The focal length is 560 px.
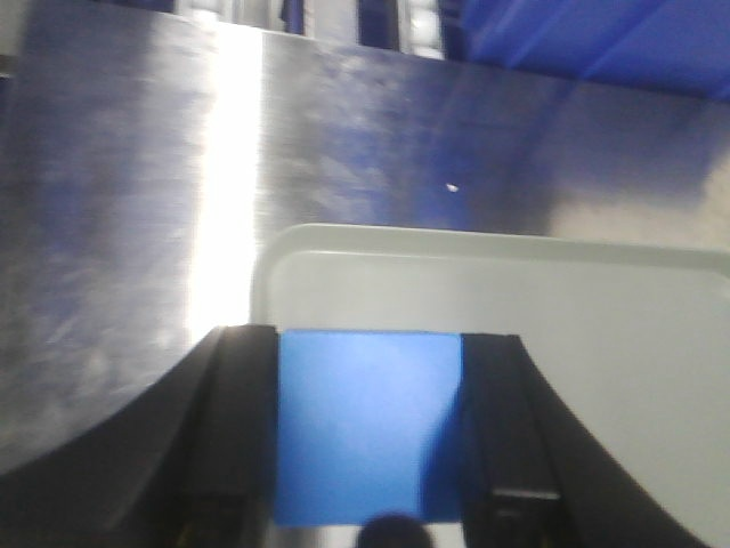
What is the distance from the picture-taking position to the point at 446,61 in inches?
15.66

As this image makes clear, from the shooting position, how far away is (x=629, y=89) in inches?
17.20

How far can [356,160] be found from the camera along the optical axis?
0.345 metres

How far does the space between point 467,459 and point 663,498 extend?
284 millimetres

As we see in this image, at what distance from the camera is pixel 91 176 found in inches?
11.72

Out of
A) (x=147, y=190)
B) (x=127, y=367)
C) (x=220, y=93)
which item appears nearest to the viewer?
(x=127, y=367)

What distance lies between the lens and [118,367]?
26.4cm

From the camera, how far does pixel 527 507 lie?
0.073m

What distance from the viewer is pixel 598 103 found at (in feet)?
1.378

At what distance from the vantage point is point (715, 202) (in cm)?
41.9

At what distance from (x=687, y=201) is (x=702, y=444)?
0.562 ft

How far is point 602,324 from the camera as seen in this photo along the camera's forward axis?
0.333 metres

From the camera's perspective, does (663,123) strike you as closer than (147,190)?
No

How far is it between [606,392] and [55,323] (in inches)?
11.34

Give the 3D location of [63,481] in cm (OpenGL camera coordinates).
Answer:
(-3.2, -2.6, -6.3)

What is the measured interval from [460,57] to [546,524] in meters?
0.406

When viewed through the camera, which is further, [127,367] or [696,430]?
[696,430]

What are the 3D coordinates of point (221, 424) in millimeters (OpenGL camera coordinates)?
(-19, -26, -84)

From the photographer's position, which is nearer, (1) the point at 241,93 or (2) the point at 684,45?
(1) the point at 241,93

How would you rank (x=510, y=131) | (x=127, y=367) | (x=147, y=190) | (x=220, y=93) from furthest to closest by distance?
1. (x=510, y=131)
2. (x=220, y=93)
3. (x=147, y=190)
4. (x=127, y=367)

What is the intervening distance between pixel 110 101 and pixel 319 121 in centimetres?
12.0

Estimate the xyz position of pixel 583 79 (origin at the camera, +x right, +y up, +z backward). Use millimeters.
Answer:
(181, 133, -440)
